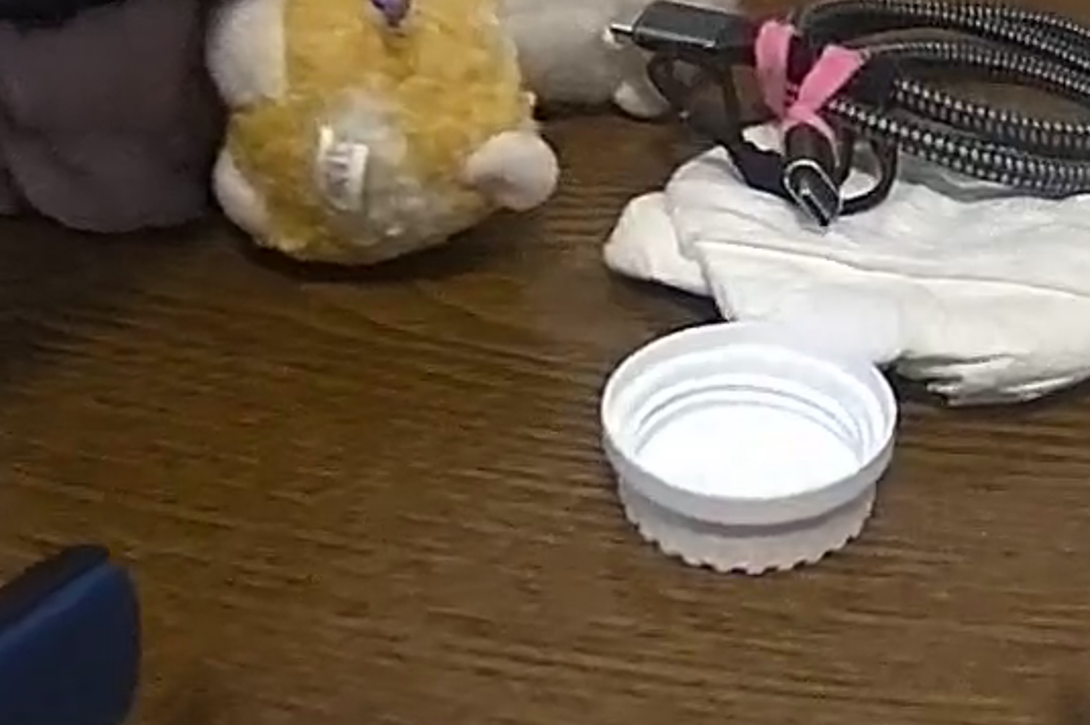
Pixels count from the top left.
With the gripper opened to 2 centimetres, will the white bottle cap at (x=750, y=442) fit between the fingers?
no
